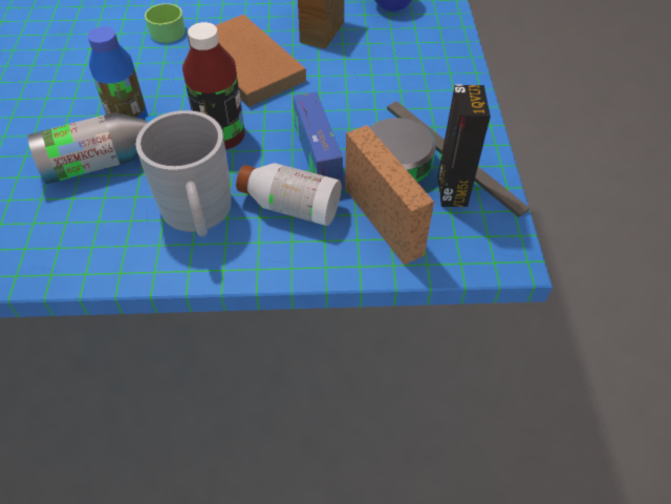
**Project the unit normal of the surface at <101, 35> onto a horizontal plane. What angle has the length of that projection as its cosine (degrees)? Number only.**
90

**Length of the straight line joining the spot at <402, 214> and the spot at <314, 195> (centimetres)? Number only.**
9.9

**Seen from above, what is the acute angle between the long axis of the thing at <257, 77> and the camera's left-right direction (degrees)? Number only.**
54

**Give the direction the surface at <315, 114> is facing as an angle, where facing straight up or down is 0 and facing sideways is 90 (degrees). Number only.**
0

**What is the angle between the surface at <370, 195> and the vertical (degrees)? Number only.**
0

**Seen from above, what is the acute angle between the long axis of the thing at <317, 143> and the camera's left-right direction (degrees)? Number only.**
75

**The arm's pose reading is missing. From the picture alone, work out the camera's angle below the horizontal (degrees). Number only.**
52

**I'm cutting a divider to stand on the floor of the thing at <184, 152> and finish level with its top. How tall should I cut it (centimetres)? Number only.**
9.1

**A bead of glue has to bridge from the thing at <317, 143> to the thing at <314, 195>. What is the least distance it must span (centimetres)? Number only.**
0.7

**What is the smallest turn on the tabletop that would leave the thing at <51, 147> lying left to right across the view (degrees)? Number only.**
23

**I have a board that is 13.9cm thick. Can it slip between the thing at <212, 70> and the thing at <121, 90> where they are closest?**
No

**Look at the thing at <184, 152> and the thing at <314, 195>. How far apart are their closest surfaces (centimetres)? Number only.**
0.7

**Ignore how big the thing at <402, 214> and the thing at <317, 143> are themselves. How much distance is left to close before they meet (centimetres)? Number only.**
0.5

